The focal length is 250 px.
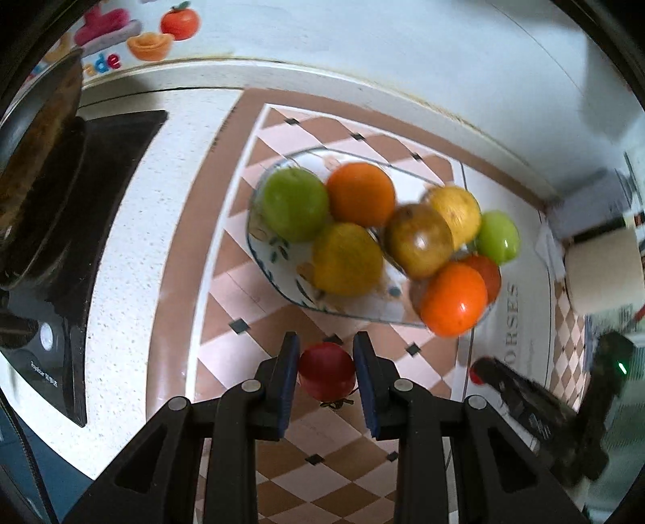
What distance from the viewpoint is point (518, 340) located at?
0.264 m

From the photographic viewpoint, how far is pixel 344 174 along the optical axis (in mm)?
193

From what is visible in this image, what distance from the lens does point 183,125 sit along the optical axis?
0.758 ft

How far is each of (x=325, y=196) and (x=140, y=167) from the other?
227mm

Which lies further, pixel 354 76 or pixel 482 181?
pixel 482 181

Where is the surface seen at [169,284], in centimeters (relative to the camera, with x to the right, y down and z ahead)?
(-14.2, 1.0, 19.5)

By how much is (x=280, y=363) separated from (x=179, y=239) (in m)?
0.179

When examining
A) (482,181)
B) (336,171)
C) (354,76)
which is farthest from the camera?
(482,181)

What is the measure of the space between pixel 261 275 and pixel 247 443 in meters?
0.175

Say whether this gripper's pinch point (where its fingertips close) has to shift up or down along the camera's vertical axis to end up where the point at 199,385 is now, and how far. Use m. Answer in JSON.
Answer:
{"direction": "down", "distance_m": 0.065}

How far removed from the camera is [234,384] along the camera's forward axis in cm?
18.9

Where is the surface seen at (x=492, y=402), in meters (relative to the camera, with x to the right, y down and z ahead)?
(0.220, 0.169, 0.235)

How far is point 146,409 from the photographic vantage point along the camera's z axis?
163mm

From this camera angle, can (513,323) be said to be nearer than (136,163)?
No

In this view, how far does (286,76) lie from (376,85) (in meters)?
0.118

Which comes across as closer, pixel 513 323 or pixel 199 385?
pixel 199 385

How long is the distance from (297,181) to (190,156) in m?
0.153

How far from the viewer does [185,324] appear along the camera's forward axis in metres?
0.192

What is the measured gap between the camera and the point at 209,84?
0.808ft

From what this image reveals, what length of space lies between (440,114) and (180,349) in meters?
0.419

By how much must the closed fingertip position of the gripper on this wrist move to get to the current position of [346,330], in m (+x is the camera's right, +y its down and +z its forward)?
(0.021, 0.017, 0.089)

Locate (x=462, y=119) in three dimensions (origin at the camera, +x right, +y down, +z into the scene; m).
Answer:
(0.206, -0.229, 0.272)

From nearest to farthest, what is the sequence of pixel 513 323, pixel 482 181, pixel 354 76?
1. pixel 354 76
2. pixel 513 323
3. pixel 482 181

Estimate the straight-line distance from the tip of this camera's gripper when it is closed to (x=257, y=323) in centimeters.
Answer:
9.5

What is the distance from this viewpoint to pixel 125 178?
20.0cm

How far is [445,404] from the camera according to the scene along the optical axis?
0.218 ft

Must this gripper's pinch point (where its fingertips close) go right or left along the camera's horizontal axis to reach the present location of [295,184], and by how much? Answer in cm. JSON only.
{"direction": "left", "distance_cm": 2.1}
